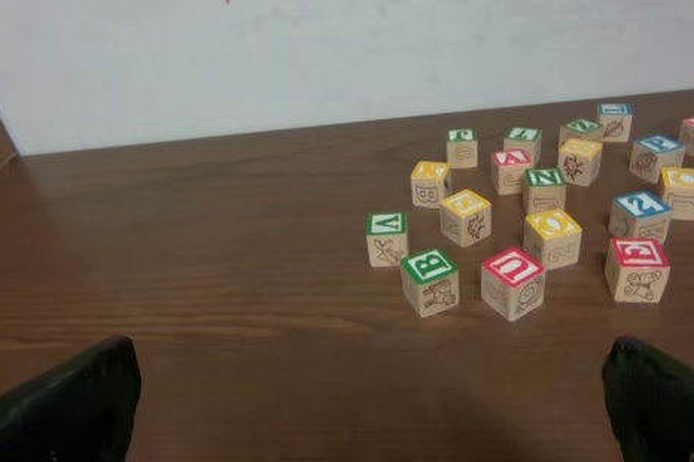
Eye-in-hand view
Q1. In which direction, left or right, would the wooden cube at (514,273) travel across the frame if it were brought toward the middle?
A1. left

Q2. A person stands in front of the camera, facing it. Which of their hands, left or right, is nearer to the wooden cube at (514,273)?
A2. left

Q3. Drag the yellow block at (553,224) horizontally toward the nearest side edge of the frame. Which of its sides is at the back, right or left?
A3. left

